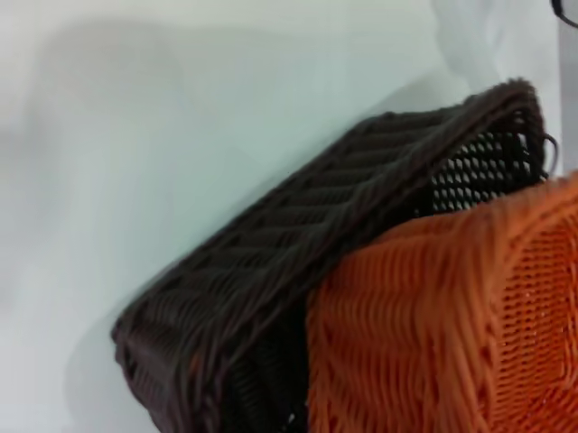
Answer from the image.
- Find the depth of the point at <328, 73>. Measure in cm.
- It's 32.3 centimeters away.
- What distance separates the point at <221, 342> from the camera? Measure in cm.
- Roughly 19.0 centimeters from the viewpoint.
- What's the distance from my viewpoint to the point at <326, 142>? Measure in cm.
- About 32.8 centimeters.
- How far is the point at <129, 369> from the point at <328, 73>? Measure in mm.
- They're about 195 millimeters apart.
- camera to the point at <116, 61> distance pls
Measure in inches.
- That's 9.3 inches.
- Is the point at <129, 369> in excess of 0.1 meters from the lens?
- Yes
